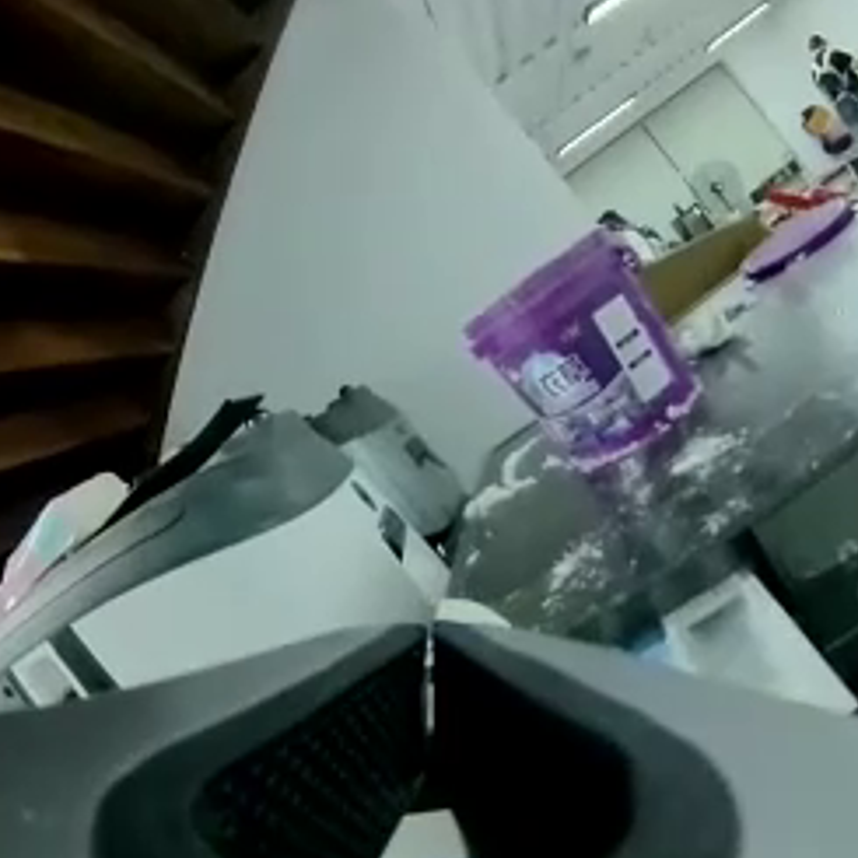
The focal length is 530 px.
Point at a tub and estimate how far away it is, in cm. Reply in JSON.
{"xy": [593, 351], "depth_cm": 40.4}
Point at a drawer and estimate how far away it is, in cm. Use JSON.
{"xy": [761, 621], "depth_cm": 22.7}
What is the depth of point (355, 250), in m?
1.693
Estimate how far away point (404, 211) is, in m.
1.675
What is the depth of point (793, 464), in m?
0.236
